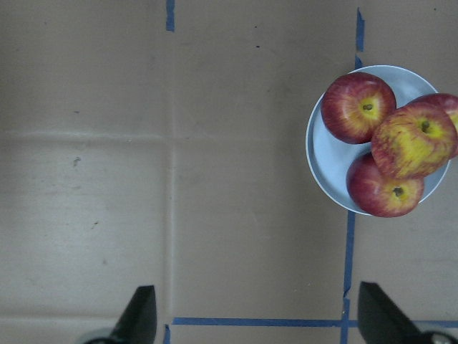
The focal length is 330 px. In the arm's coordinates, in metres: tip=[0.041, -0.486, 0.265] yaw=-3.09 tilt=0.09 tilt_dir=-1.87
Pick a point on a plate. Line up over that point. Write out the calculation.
Plate: at (330, 155)
Where the gripper would land: (235, 214)
Gap right in the image ≈ 0.120 m
Gap up in the image ≈ 0.072 m
Image right, in the arm's axes = (cos(yaw), sin(yaw)) = (cos(-3.09), sin(-3.09)) = (-0.999, -0.052)
Image up, in the arm's axes = (-sin(yaw), cos(yaw)) = (0.052, -0.999)
Move = gap right × image right + gap up × image up = 0.120 × (-0.999, -0.052) + 0.072 × (0.052, -0.999) = (-0.116, -0.078) m
Goal = tip + move = (0.041, -0.486) + (-0.116, -0.078) = (-0.075, -0.564) m
Length of the move = √((-0.116)² + (-0.078)²) = 0.140 m
Lined up already (within 0.02 m)? 0.140 ≥ 0.02, so no
